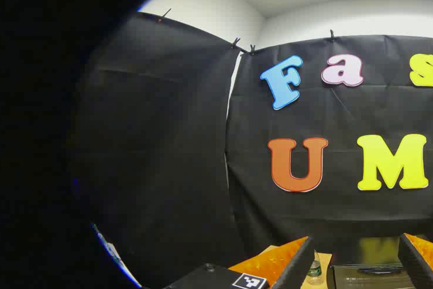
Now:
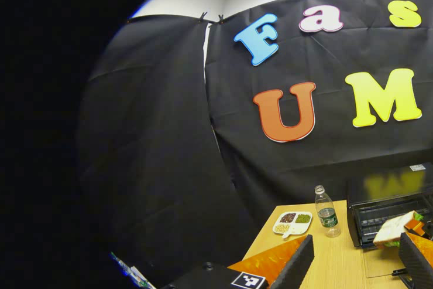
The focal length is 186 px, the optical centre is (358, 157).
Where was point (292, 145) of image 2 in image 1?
[296, 196]
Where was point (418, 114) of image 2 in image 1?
[424, 184]
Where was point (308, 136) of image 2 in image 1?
[313, 191]
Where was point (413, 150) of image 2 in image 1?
[414, 219]
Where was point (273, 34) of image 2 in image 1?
[296, 80]
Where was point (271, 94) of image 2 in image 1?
[285, 142]
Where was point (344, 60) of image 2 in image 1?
[359, 119]
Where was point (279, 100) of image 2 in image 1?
[291, 150]
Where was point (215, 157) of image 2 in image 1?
[221, 189]
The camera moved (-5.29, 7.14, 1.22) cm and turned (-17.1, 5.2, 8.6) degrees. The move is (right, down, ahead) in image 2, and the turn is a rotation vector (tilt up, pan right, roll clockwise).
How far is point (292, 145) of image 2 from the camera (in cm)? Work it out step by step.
In image 1: (296, 196)
Lens distortion: too large to triangulate
Depth by eye ≈ 86.0 cm
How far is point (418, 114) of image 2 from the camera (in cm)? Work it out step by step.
In image 1: (424, 184)
Lens distortion: too large to triangulate
Depth by eye ≈ 86.8 cm
